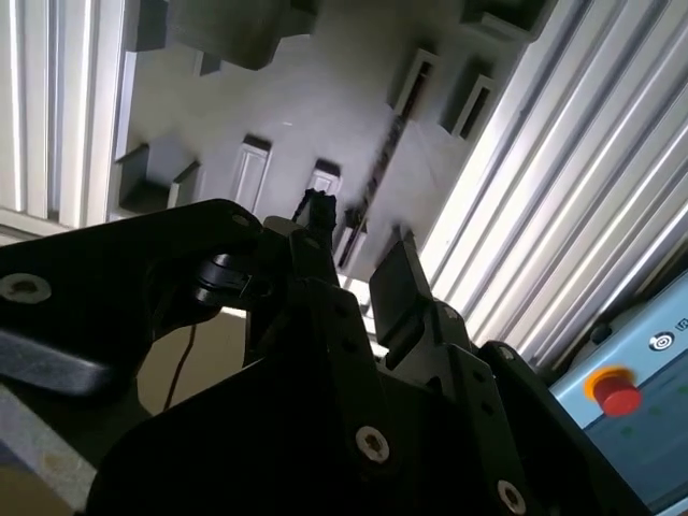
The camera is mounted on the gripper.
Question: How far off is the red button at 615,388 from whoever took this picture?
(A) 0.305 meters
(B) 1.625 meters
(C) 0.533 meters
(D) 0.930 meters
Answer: (A) 0.305 meters

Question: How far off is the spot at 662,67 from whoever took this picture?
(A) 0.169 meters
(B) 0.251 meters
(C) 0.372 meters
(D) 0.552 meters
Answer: (B) 0.251 meters

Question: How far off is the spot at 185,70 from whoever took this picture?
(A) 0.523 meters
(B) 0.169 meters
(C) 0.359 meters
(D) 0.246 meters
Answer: (D) 0.246 meters

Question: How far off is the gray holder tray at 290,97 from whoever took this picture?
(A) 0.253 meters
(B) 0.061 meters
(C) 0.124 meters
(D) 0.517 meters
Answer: (A) 0.253 meters

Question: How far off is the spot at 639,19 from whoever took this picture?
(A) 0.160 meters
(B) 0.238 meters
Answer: (B) 0.238 meters

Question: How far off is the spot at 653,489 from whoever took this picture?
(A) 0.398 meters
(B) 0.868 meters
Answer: (A) 0.398 meters

